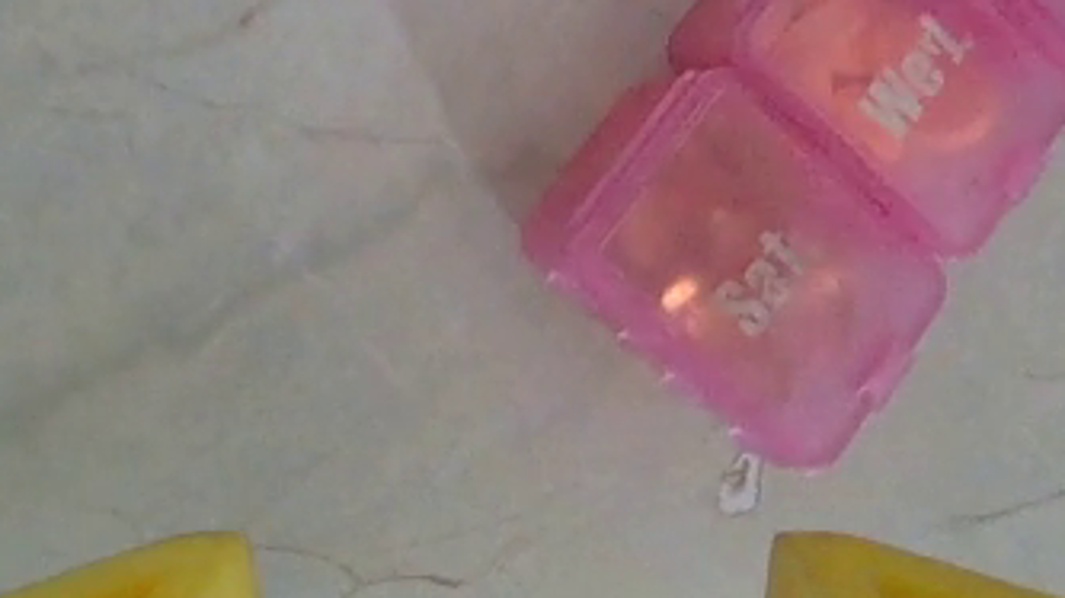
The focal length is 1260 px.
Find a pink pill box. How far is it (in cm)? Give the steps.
Position in the image: (695, 225)
Edges: (593, 137), (890, 389)
Size in the image = √((890 - 593)² + (389 - 137)²) = 390 px
True size ≈ 4.2 cm
Distance = focal length × true size / size in the image = 1260 × 4.2 / 390 = 13.6 cm
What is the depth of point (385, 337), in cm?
14.1
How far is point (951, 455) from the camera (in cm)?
16.4
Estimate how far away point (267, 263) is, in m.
0.137
